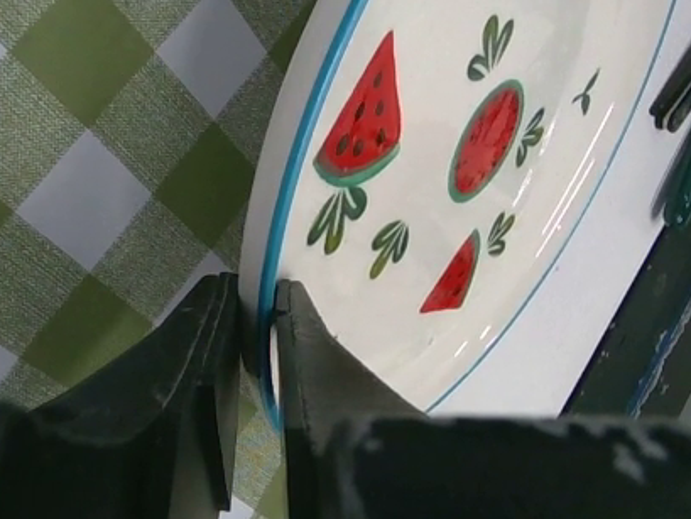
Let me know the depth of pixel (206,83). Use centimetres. Looks like 16.5 cm.
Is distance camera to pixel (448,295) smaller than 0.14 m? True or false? false
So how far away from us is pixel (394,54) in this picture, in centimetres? The depth is 15.2 cm.
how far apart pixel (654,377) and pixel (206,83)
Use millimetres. About 343 mm.
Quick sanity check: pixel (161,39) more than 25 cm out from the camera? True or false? false
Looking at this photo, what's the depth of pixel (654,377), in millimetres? 407 mm.
